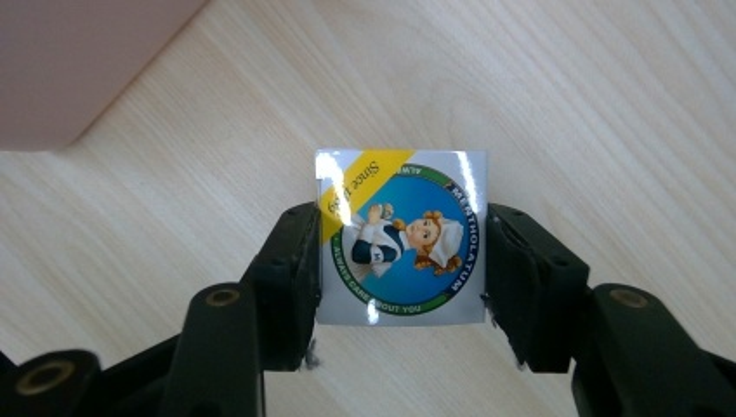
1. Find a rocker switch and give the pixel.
Can't see any rocker switch
2. Point to a small square box, then give the depth in m.
(400, 235), 0.097 meters
3. I'm wondering how far pixel (584, 271) is from pixel (384, 162).
Around 0.052 meters
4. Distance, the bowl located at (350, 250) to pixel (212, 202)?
Not in this picture
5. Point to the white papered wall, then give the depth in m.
White papered wall not found
